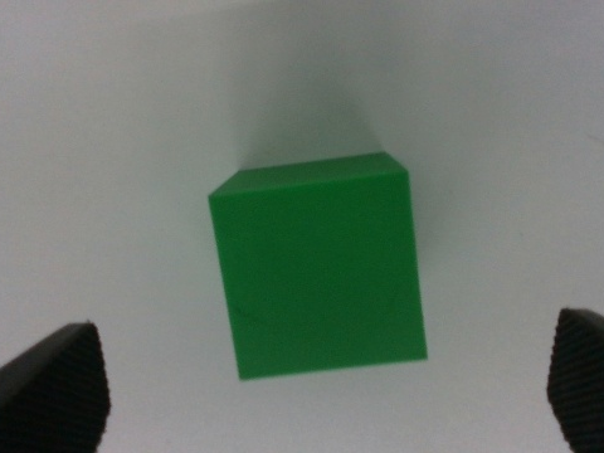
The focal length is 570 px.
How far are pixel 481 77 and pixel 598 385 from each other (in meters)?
0.108

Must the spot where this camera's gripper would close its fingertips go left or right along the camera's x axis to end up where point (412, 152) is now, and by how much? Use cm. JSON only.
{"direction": "right", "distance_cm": 2.8}

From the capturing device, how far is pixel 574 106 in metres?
0.180

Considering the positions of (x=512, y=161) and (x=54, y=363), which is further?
(x=512, y=161)

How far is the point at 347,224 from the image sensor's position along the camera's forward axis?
136 mm

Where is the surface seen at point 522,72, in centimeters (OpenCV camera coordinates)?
(6.9, -4.8, 17.8)

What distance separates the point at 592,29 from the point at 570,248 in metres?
0.069

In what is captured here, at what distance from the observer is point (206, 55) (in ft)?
0.583

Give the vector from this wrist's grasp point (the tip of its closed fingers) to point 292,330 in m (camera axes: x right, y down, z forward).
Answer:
(-0.009, -0.007, 0.023)

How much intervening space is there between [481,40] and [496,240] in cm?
6.3

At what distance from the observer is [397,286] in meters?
0.139

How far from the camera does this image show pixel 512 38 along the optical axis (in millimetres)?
176

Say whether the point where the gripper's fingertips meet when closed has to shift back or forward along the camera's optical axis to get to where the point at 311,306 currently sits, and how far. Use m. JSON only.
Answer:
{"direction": "forward", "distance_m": 0.022}

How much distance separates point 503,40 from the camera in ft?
0.578

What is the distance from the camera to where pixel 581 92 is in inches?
7.04

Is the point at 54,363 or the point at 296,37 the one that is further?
the point at 296,37

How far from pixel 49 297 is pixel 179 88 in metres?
0.083

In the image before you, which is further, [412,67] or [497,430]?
[497,430]

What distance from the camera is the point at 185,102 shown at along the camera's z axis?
18.0 cm

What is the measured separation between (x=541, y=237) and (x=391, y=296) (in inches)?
2.95

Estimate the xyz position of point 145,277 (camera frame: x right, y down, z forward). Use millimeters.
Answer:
(-53, 17, 191)

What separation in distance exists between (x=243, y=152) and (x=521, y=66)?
0.091 m

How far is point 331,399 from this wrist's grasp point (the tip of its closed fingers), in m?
0.086

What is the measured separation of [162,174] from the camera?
0.605 feet

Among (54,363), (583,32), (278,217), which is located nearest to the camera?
(54,363)

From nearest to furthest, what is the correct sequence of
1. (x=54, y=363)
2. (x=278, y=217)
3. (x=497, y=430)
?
1. (x=54, y=363)
2. (x=278, y=217)
3. (x=497, y=430)

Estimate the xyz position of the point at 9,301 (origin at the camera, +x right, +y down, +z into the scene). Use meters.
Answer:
(-0.099, 0.025, 0.193)
